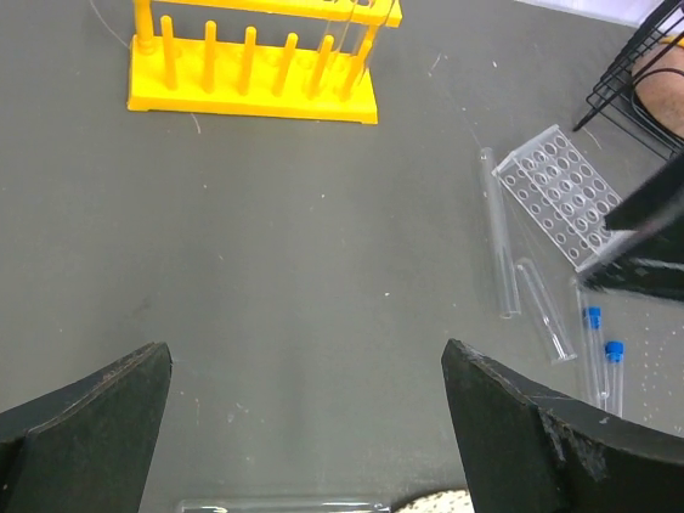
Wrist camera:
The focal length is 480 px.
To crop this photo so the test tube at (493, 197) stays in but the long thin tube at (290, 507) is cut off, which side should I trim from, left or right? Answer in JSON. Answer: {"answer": "left"}
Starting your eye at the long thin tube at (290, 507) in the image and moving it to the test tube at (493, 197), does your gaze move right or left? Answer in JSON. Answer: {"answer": "right"}
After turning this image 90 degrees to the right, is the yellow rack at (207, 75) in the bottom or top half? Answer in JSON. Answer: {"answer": "top"}
